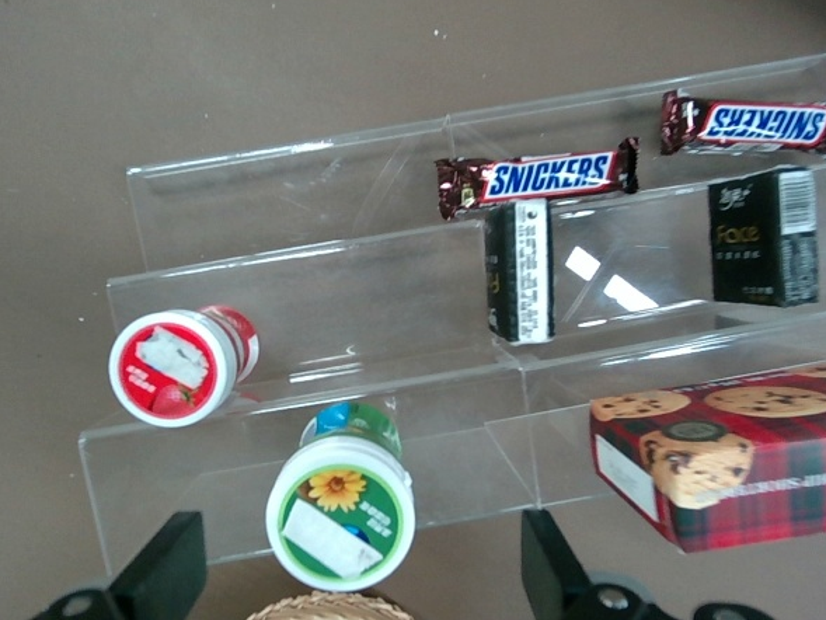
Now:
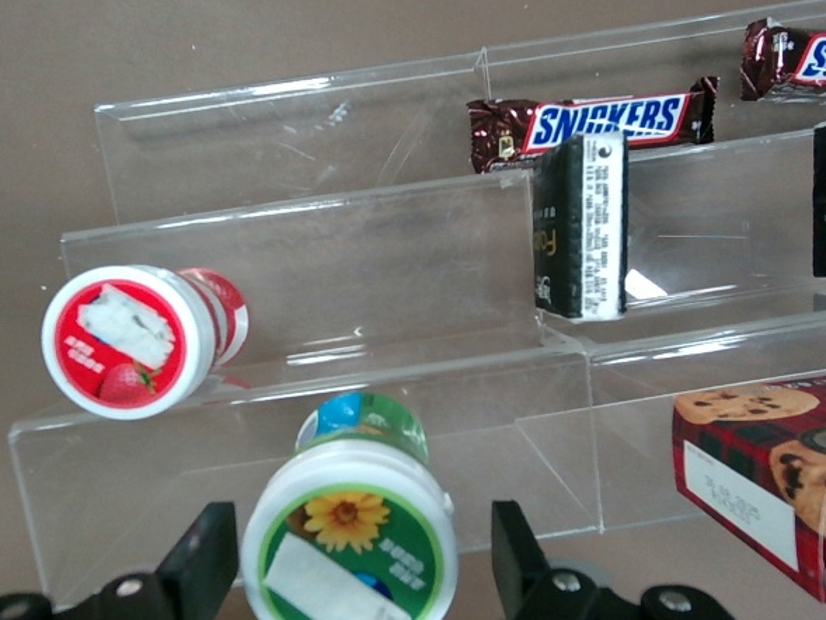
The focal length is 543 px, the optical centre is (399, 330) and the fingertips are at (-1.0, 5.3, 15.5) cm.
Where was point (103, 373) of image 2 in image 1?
[154, 393]
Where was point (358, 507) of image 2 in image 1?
[345, 480]
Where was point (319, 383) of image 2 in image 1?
[316, 396]
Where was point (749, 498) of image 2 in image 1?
[631, 474]
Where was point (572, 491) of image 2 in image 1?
[516, 477]
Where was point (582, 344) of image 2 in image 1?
[520, 361]
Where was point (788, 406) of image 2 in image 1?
[666, 406]
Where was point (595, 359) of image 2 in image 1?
[529, 373]
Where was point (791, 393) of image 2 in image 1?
[674, 396]
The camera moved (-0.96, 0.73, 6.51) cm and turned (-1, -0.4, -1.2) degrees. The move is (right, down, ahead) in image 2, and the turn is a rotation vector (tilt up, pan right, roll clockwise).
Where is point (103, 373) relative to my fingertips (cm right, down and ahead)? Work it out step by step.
Match in image 1: (154, 393)
Lens distortion: small
Without the rotation = (154, 393) rotated by (1, 0.4, 1.2) degrees = (158, 378)
Parallax in x = 158 - 103 = 55 px
Pixels from centre = 158 - 399 = -241 px
Depth = (focal length · move right - pixels from centre · move ahead) / parallax = (543 · (-0.96) - (-241) · 6.51) / 55 = (-521.28 - (-1568.91)) / 55 = 1047.63 / 55 = 19.0 cm
Right of the camera = (x - centre x) · depth / focal length = (103 - 399) · 19.0 / 543 = -10.4 cm
Down from the camera = (y - centre y) · depth / focal length = (373 - 330) · 19.0 / 543 = 1.5 cm
From the fingertips = (right, down, depth) - fingertips = (-10.4, 1.5, 19.0) - (-1.0, 5.3, 15.5) = (-9.4, -3.8, 3.5) cm
Between the fingers? no
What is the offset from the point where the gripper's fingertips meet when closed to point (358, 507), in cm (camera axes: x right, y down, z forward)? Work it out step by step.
Match in image 1: (345, 480)
Lens distortion: small
Without the rotation = (345, 480) rotated by (1, 0.4, 1.2) degrees = (346, 469)
Parallax in y = 469 - 507 = -38 px
Pixels from centre = 469 - 330 = 139 px
Depth = (focal length · move down - pixels from centre · move ahead) / parallax = (543 · 0.73 - 139 · 6.51) / (-38) = (396.39 - 904.89) / (-38) = -508.5 / (-38) = 13.4 cm
Right of the camera = (x - centre x) · depth / focal length = (358 - 399) · 13.4 / 543 = -1.0 cm
Down from the camera = (y - centre y) · depth / focal length = (507 - 330) · 13.4 / 543 = 4.4 cm
From the fingertips = (right, down, depth) - fingertips = (-1.0, 4.4, 13.4) - (-1.0, 5.3, 15.5) = (0.0, -0.9, -2.1) cm
Between the fingers? maybe
